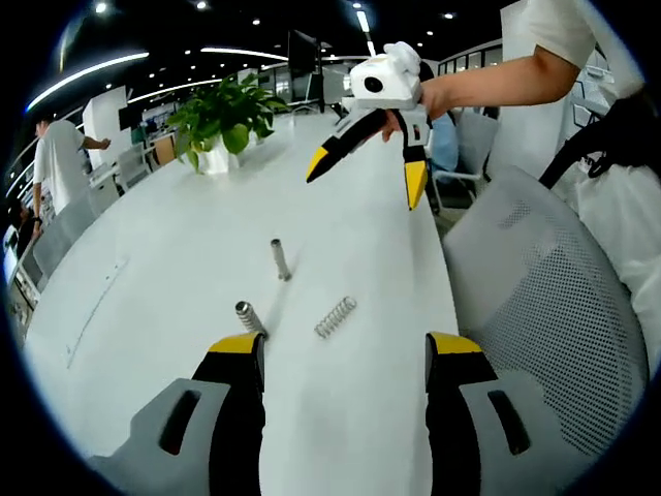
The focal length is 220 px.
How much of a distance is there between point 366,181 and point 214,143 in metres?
0.440

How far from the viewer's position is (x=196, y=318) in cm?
21.2

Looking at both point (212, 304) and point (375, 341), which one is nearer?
point (375, 341)

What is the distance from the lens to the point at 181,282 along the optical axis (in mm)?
254

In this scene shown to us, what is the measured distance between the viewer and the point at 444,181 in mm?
1012

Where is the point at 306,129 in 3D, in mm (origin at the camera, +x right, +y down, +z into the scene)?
(-167, -562, 992)

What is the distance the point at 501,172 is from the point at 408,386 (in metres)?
0.273

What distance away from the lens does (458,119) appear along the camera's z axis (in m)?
1.242

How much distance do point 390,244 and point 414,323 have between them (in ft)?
0.425

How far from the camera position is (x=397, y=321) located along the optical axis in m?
0.214

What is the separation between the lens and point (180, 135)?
1.608 ft

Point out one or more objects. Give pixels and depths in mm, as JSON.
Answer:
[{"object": "sprung pin", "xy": [249, 315], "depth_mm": 172}, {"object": "loose spring", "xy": [335, 317], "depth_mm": 216}, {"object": "bare pin", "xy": [281, 259], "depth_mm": 242}]

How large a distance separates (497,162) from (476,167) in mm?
1621

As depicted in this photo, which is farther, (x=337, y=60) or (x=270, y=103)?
(x=337, y=60)

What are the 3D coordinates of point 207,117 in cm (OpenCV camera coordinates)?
(-35.2, -33.0, 43.3)

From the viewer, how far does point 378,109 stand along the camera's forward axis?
23.5cm

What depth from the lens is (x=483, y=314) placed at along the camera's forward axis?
0.657 feet

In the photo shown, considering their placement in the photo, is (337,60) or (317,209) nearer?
(317,209)
